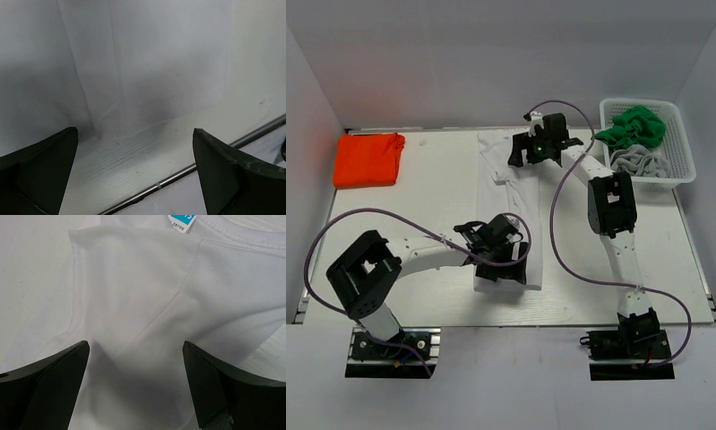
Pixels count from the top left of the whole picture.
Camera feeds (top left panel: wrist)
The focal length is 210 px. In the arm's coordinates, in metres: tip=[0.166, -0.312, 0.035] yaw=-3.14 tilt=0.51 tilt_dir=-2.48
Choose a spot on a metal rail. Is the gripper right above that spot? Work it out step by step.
Metal rail: pixel (187, 169)
Where the gripper would land: (123, 115)
Error right in the picture ≈ 0.076 m
Error up in the picture ≈ -0.100 m
Picture right, in the arm's axes = (cos(yaw), sin(yaw)) = (cos(-3.14), sin(-3.14)) = (-1.000, -0.002)
Picture up, in the arm's axes = (-sin(yaw), cos(yaw)) = (0.002, -1.000)
Move = error right × picture right + error up × picture up = 0.076 × (-1.000, -0.002) + (-0.100) × (0.002, -1.000) = (-0.076, 0.100) m
Target = tip + move = (0.166, -0.312) + (-0.076, 0.100) = (0.090, -0.212) m
Length of the move = √((-0.076)² + 0.100²) = 0.126 m
Lined up (within 0.02 m)? 0.126 ≥ 0.02, so no
